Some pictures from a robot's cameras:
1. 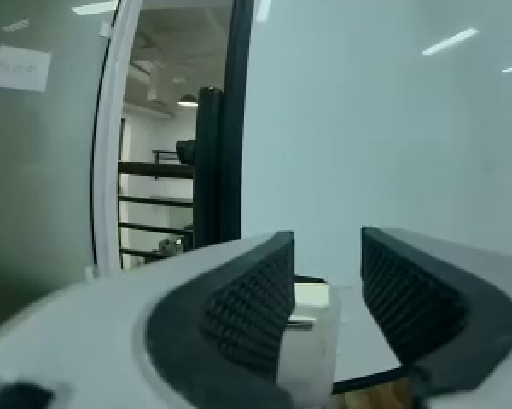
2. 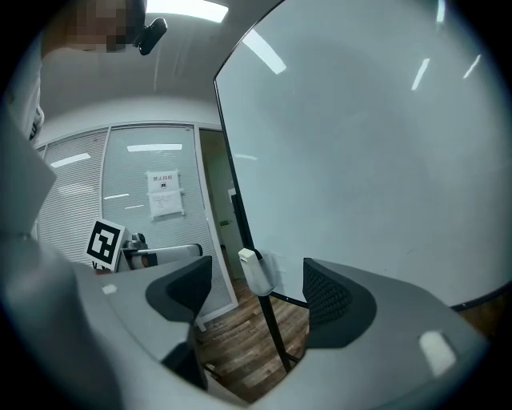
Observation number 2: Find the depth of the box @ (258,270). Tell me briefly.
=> 25.2 cm or so.
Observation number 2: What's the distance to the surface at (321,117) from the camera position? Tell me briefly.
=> Close to 16.1 cm.
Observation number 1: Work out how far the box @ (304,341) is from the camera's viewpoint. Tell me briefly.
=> About 18.6 cm from the camera.
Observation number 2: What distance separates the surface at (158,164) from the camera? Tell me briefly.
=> Somewhere near 104.6 cm.
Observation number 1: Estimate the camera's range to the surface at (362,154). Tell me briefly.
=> Around 22.5 cm.
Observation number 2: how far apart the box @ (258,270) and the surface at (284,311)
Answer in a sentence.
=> The distance is about 130.0 cm.
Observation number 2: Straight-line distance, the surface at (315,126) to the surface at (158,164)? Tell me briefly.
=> Just about 145.7 cm.
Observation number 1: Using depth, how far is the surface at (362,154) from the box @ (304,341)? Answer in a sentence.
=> They're about 16.3 cm apart.
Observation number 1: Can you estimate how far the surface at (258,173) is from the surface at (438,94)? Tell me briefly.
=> About 20.4 cm apart.
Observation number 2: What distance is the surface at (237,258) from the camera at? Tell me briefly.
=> About 144.2 cm.
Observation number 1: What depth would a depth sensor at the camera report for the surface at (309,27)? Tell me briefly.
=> Roughly 20.0 cm from the viewpoint.
